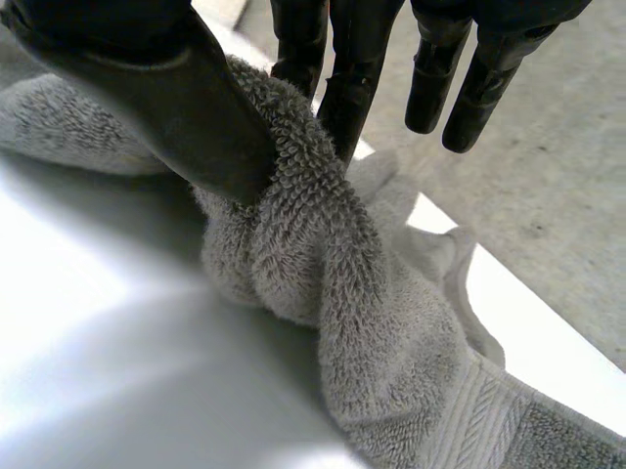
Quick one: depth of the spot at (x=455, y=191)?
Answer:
Approx. 0.645 m.
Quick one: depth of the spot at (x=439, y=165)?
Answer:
Approx. 0.658 m.
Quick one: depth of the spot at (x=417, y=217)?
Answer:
Approx. 0.561 m.
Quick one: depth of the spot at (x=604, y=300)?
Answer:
Approx. 0.534 m.
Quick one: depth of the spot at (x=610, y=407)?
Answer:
Approx. 0.420 m.
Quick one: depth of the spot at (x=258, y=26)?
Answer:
Approx. 0.874 m.
